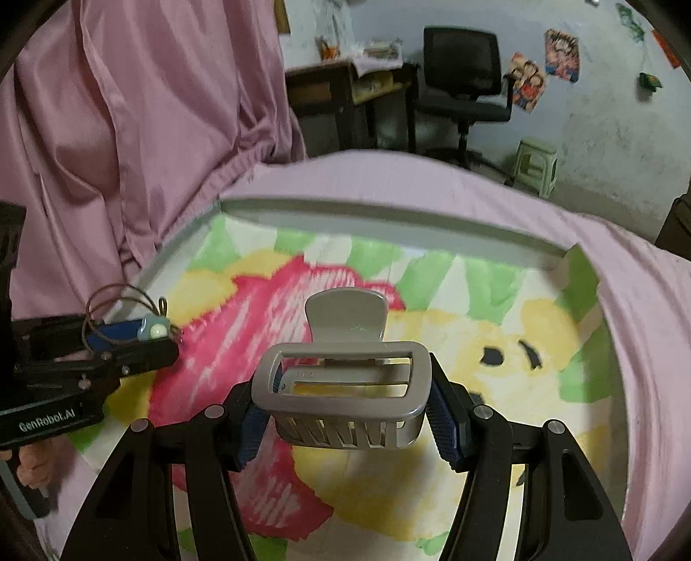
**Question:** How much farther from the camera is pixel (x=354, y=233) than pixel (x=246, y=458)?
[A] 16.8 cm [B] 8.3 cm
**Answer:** A

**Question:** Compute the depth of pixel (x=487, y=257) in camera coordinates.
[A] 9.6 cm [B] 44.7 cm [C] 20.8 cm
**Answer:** C

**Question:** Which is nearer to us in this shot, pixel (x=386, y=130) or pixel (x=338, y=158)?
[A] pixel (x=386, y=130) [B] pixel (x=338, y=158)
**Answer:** B

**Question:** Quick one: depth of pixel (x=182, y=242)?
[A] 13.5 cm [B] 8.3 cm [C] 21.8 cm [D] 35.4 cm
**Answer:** C

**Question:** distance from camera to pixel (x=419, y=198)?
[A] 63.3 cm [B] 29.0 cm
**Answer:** B

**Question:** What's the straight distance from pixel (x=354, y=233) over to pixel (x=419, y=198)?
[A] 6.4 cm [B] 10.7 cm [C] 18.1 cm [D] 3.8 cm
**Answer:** B

